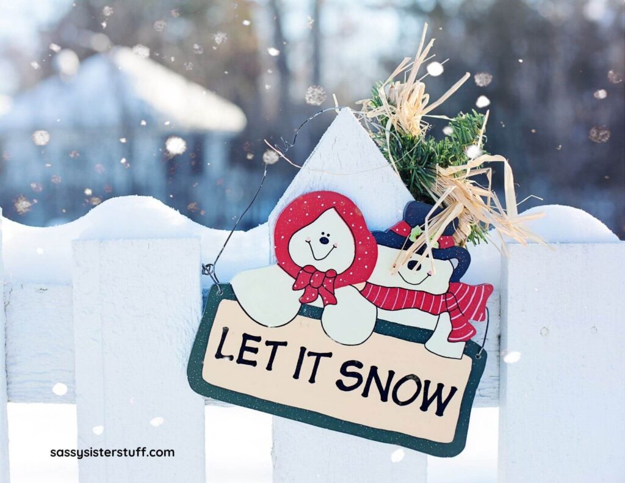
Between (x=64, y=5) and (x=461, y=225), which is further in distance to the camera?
(x=64, y=5)

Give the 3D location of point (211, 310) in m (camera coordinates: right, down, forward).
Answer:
(-0.14, 0.10, 0.72)

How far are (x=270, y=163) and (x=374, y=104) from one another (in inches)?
82.9

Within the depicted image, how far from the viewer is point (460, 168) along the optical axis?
69 cm

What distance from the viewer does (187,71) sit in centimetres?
280

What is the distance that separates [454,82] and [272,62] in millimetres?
1030

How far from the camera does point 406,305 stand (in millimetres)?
710

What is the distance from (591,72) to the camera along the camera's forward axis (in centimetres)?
298

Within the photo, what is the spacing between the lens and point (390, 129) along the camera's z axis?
2.43 feet

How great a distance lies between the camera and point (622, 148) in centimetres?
301

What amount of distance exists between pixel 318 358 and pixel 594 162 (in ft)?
9.42

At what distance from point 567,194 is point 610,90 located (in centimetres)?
67

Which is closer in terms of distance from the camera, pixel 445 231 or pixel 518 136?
pixel 445 231

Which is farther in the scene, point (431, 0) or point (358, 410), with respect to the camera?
point (431, 0)

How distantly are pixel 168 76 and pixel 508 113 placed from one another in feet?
6.40

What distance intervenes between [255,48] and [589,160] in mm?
2058

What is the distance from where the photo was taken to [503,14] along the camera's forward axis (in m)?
2.92

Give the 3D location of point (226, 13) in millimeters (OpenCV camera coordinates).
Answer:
(-475, -1264, 2766)

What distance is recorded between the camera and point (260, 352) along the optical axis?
720 mm

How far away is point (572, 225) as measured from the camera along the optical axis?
2.53 ft

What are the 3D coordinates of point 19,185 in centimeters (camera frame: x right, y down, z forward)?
(-166, -31, 283)
